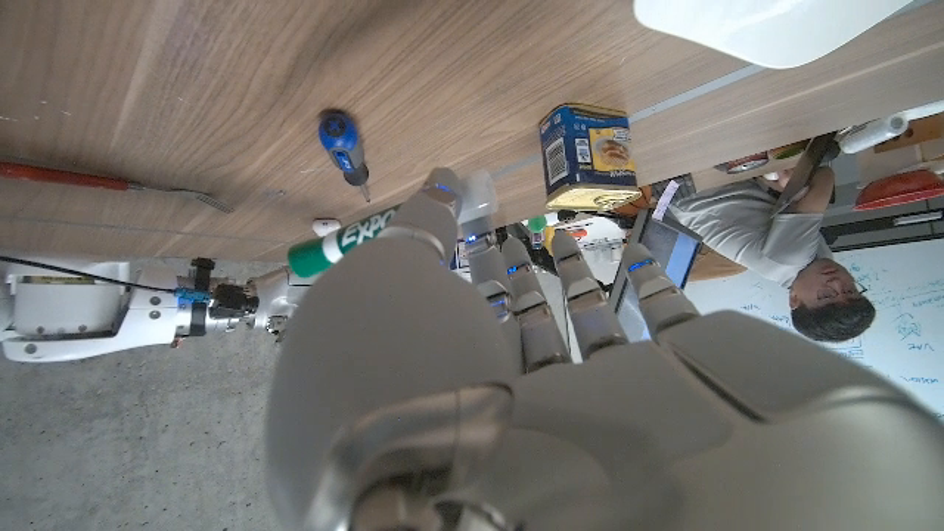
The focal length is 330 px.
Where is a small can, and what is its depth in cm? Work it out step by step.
Pixel: (584, 130)
Edges: (542, 161), (630, 152)
Apparent size = sqrt((630 - 542)**2 + (161 - 152)**2) = 88 px
Actual size ~ 9.3 cm
Depth = focal length * actual size / apparent size = 330 * 9.3 / 88 = 34.9 cm
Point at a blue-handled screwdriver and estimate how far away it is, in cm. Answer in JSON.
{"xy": [339, 134], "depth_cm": 28.8}
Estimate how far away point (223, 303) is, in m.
0.379
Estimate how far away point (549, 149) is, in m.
0.337
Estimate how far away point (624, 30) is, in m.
0.240
